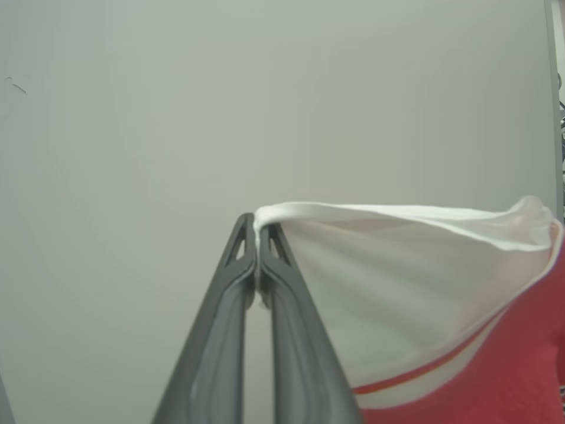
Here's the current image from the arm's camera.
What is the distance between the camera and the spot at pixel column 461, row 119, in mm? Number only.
436
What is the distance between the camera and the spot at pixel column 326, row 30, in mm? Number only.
354
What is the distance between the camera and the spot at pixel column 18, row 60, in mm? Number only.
266
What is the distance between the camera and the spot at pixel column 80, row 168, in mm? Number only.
299
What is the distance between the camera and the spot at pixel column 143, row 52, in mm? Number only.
297
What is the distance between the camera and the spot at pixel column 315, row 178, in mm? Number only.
387
